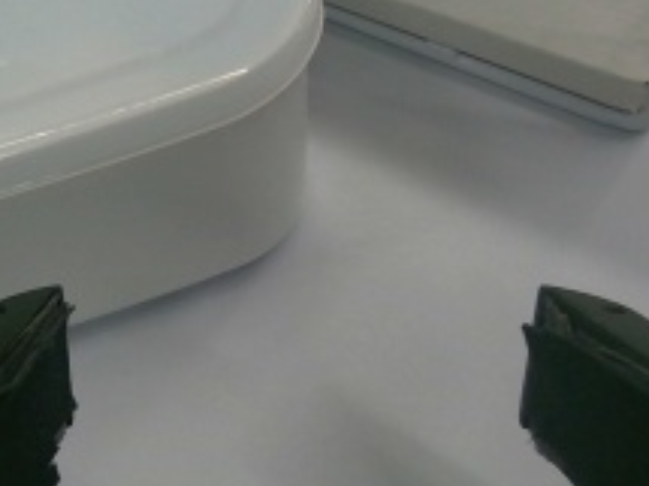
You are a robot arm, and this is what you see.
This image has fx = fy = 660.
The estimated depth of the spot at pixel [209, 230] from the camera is 14.2 cm.
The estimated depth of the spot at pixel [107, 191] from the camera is 12.0 cm.
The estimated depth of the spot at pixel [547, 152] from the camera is 18.6 cm.
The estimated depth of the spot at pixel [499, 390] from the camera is 14.7 cm.
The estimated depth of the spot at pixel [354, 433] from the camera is 14.2 cm.
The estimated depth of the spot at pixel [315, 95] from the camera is 20.1 cm.
